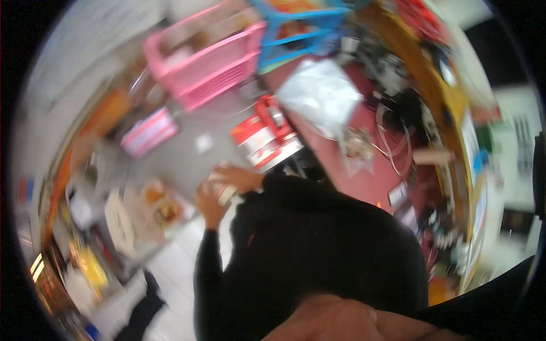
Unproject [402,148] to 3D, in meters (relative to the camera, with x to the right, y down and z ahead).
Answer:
(0.686, -0.153, 0.793)

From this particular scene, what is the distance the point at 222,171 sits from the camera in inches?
23.90

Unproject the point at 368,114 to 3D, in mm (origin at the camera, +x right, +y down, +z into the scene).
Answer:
(426, -295, 728)

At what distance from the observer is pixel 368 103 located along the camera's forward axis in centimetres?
72.4

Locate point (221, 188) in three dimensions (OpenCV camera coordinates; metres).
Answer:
(-0.211, 0.046, 0.606)

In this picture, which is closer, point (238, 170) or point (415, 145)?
point (238, 170)

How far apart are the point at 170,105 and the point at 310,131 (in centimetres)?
57.7

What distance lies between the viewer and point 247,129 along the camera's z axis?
63.6cm

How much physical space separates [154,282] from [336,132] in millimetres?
2183

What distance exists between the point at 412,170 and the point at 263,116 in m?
0.886

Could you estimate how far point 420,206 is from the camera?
825 mm

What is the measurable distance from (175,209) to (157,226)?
0.371ft

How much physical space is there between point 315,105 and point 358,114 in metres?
0.208

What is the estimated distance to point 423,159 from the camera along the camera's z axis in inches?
32.88

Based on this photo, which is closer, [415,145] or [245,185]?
[245,185]

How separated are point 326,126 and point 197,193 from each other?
1.851 feet

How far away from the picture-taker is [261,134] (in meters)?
0.630

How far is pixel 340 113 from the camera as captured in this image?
0.662 m

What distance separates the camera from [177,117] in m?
0.581

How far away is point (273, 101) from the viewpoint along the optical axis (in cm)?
61.3
